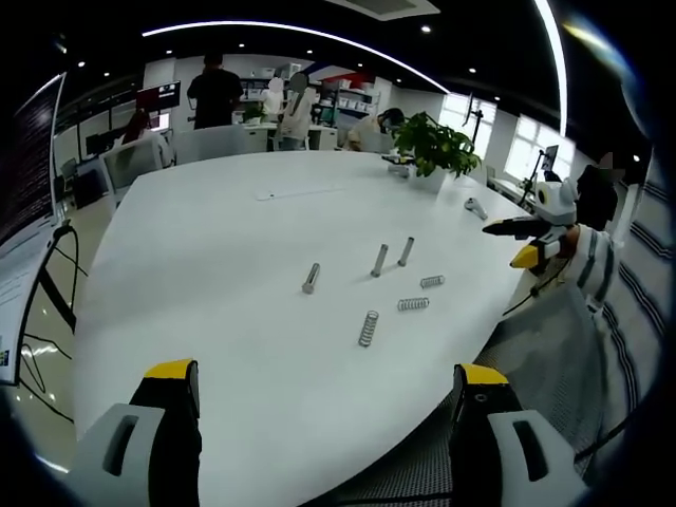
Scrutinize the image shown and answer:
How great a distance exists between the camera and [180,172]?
0.715 m

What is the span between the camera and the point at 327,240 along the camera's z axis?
1.440 ft

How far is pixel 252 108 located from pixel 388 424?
3802 mm

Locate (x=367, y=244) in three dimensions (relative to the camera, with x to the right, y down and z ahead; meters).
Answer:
(0.070, -0.038, 0.448)

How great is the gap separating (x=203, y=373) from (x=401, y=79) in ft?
24.754

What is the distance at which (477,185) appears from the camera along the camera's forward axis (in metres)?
1.421

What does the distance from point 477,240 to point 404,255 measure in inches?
14.32

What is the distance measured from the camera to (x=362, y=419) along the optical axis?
189 mm

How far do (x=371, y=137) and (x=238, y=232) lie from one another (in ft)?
5.362

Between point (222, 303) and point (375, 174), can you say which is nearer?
point (222, 303)

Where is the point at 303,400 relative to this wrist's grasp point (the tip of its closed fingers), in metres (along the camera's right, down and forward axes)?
(-0.033, 0.085, 0.084)

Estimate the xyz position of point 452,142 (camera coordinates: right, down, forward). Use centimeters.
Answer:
(45.8, -46.1, 67.0)

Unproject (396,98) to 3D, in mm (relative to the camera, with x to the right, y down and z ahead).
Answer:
(2025, -5184, 5432)

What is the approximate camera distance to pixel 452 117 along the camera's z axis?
4364 millimetres

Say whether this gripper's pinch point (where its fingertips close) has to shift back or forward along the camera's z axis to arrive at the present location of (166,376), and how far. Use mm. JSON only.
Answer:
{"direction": "back", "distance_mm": 49}

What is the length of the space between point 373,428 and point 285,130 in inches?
103.71

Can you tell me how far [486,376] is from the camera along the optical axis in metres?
0.080

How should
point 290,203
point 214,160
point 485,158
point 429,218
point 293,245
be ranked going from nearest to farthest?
1. point 293,245
2. point 290,203
3. point 429,218
4. point 214,160
5. point 485,158

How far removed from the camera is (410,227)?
548 millimetres

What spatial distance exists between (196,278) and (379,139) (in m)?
1.785

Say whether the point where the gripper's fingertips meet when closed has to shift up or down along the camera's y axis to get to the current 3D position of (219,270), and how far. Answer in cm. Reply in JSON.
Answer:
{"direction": "up", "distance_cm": 4.6}

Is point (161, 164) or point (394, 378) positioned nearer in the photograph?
point (394, 378)

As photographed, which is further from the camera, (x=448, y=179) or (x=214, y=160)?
(x=448, y=179)

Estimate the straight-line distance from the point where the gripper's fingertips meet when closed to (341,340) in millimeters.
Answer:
156

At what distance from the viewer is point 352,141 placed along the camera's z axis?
1.771 metres

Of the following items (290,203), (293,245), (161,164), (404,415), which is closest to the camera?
(404,415)

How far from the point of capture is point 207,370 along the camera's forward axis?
20.2 centimetres
